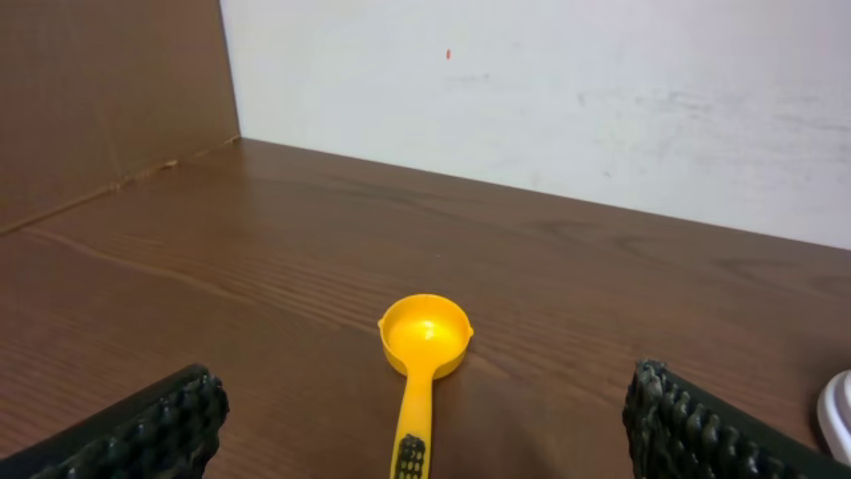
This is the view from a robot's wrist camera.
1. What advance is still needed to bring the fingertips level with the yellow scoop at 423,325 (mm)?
196mm or so.
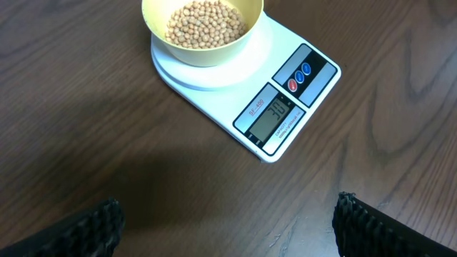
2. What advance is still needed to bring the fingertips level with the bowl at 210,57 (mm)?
160mm or so.
